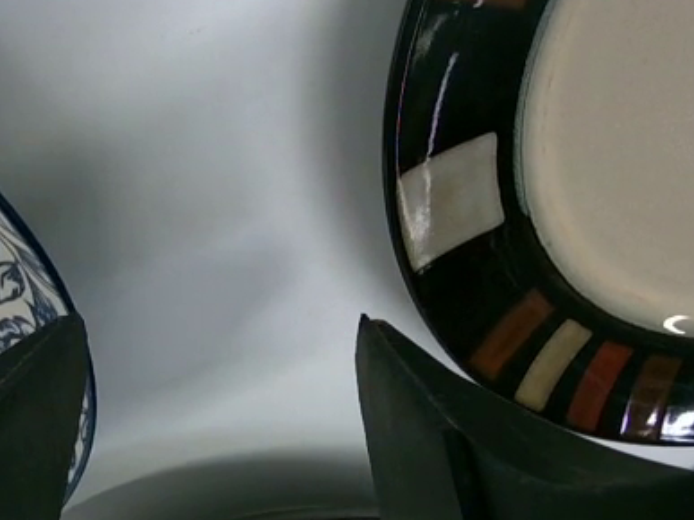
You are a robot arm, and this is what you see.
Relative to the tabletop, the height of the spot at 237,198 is 0.0cm.
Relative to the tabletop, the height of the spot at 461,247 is 1.9cm.
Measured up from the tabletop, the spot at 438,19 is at 2.1cm.
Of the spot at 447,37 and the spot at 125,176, the spot at 125,176 is lower.
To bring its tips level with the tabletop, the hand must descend 3.7cm.
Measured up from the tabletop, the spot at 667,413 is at 2.0cm.
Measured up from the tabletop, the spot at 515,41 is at 1.6cm.
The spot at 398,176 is 2.3cm above the tabletop.
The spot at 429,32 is 2.2cm above the tabletop.
